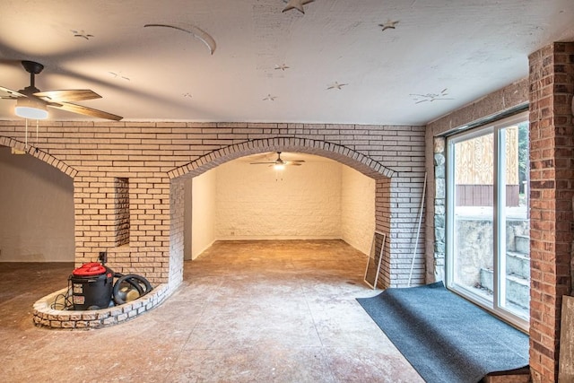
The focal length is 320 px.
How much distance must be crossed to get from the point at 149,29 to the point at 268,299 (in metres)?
3.42

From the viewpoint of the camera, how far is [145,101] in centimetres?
357

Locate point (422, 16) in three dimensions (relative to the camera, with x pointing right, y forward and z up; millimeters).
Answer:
(767, 1810, 987)

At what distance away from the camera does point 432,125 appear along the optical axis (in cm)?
449

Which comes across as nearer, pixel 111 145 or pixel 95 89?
pixel 95 89

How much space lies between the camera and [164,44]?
2152 mm

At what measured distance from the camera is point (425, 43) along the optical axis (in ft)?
7.06

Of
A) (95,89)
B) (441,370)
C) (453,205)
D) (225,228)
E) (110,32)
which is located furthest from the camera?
(225,228)

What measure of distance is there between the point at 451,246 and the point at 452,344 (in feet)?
6.11

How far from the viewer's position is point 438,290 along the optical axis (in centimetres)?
435

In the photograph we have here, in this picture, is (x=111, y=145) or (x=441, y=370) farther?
(x=111, y=145)

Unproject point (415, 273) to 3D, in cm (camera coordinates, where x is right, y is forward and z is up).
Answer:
(189, 471, -120)

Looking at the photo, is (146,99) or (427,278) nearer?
(146,99)

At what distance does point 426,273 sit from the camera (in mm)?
4680

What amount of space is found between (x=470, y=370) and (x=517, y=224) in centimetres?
164

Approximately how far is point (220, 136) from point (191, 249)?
3.25 meters

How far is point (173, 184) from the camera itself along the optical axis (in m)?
4.72

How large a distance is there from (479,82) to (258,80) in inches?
79.2

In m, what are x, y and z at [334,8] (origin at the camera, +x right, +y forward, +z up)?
(0.26, 1.73, 0.99)

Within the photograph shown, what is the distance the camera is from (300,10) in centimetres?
173

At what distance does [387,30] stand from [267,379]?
2.61 m

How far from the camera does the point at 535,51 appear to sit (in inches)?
89.6

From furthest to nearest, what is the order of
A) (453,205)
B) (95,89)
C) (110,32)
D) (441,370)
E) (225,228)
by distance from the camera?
1. (225,228)
2. (453,205)
3. (95,89)
4. (441,370)
5. (110,32)
